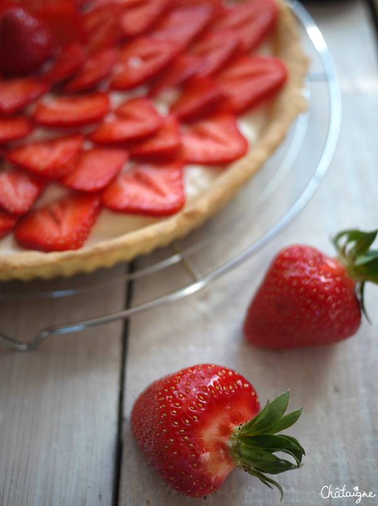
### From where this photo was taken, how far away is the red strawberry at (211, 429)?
8.0 inches.

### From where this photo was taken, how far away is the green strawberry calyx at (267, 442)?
7.8 inches.

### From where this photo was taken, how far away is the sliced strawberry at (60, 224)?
9.9 inches.

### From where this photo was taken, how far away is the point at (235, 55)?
12.0 inches.

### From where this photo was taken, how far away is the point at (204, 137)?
11.1 inches.

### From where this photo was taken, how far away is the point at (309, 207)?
11.7 inches.

